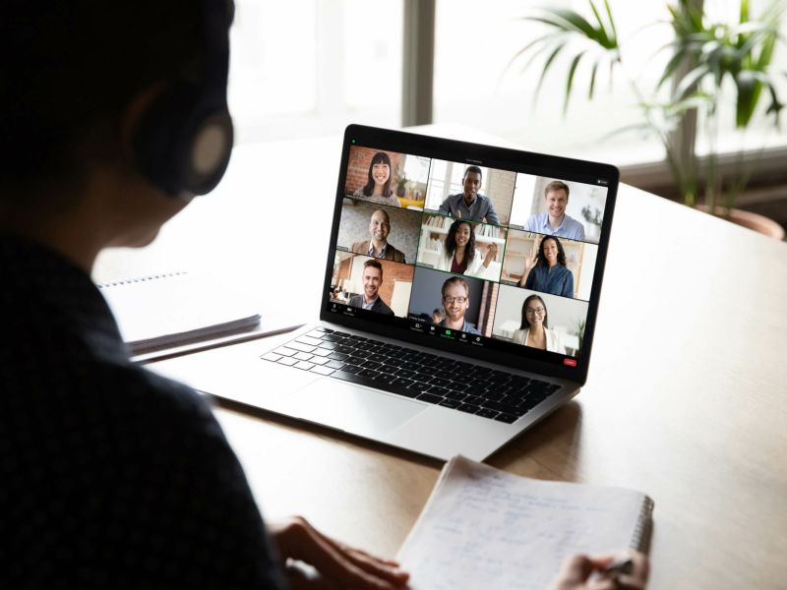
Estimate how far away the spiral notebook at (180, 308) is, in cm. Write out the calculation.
Edge pixels: (116, 319), (249, 294)
True span ≈ 17.0 cm
Span in pixels = sqrt((249 - 116)^2 + (319 - 294)^2) = 135 px
Focal length ≈ 1020 px
Depth = focal length * true span / span in pixels = 1020 * 17.0 / 135 = 128.4 cm
